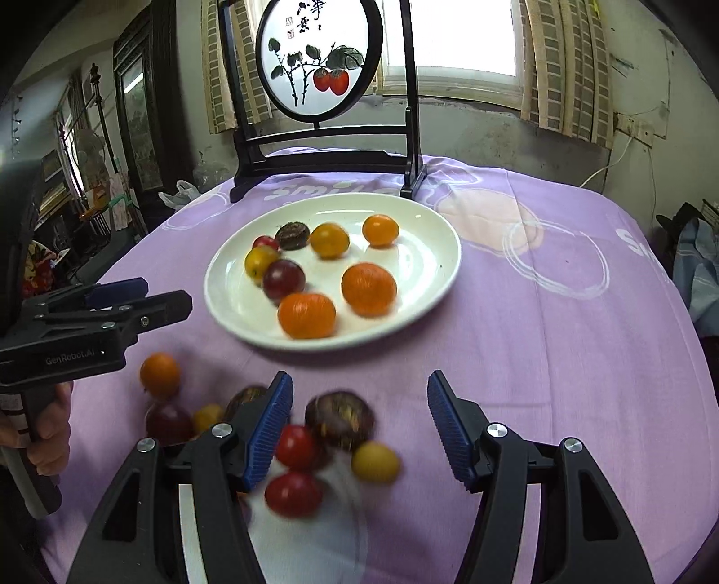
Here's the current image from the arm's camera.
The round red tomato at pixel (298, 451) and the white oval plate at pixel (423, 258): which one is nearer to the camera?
The round red tomato
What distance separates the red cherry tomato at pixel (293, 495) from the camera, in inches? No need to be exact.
Around 5 in
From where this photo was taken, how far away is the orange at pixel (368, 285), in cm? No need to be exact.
Around 21 cm
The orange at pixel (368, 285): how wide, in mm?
Around 44 mm
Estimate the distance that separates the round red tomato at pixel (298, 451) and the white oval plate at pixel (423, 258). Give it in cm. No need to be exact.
Around 21 cm
